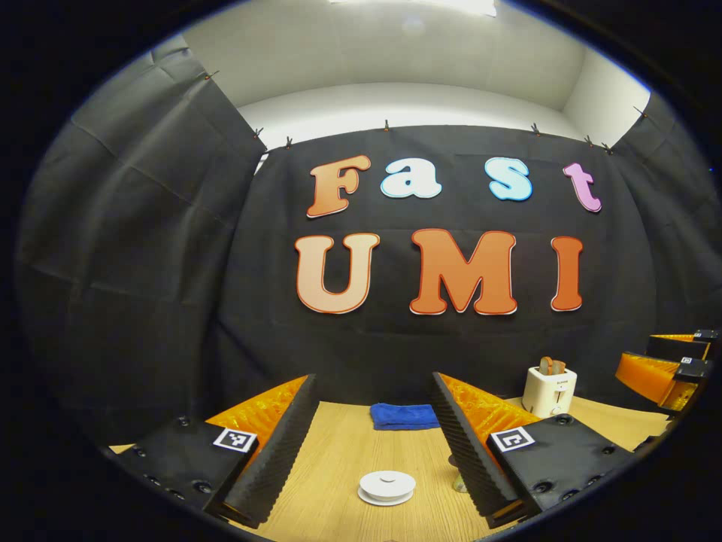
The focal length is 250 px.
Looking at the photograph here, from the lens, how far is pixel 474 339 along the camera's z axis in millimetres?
672

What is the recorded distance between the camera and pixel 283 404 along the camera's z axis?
0.107m

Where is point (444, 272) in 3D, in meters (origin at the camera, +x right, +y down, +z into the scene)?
(0.269, 0.004, 0.746)

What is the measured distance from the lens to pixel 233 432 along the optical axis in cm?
6.8

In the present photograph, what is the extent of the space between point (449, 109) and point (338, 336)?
1.637m

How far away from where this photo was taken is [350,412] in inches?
27.07

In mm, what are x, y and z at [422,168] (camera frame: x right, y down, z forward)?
(251, -482, 896)

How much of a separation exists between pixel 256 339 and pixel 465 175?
1108mm

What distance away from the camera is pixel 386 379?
0.719 meters

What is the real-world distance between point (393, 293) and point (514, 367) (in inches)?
19.78

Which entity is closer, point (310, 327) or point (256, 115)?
point (310, 327)

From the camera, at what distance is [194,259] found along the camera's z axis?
711 mm

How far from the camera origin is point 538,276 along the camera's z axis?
64.6 cm

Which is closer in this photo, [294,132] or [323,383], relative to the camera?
[323,383]

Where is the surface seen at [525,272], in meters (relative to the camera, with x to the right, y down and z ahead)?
(0.546, 0.003, 0.668)

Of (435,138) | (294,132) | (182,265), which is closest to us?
(182,265)

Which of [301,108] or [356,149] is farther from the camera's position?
[301,108]

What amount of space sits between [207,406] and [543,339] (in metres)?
1.201

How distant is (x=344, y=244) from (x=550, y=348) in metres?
0.841

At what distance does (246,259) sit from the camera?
920 mm

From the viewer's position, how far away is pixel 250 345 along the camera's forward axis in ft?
2.758

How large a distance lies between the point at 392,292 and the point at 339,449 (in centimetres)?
56.2

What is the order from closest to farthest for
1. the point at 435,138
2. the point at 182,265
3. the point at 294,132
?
the point at 182,265 < the point at 435,138 < the point at 294,132
